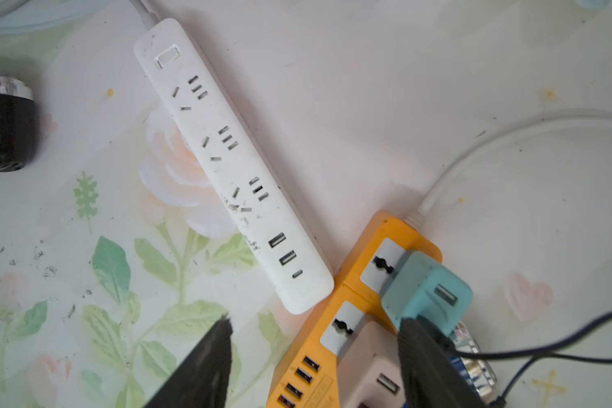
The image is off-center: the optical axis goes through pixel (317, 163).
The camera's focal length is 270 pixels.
Describe the white power strip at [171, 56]'s position with the gripper's fingertips as the reference point: three values x, y, z in centimeters, camera axes x right, y down, z forward. -> -10.7, -13.2, 10.9
Work out the vector from the gripper's fingertips to the beige adapter, giving x, y, z in centimeters along the camera axes x right, y down, z forward. -> 2.9, 4.5, 5.2
